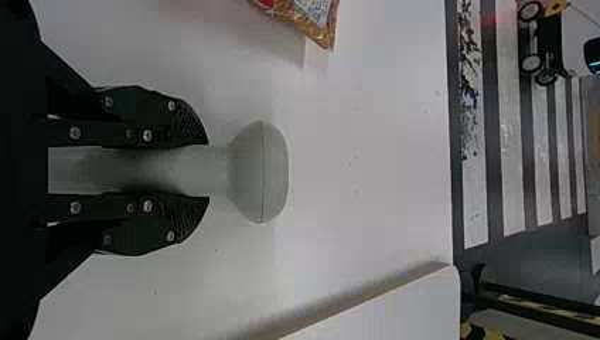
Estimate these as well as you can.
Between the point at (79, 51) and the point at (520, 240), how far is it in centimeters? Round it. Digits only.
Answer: 345
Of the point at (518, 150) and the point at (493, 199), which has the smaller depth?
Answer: point at (493, 199)
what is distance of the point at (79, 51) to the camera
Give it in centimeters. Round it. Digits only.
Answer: 18
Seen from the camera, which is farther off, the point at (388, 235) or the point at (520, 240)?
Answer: point at (520, 240)
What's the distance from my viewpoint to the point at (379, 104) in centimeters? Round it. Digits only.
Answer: 37
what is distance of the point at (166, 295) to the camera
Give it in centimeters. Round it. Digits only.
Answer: 21
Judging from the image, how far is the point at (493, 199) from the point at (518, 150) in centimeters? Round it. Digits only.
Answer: 78
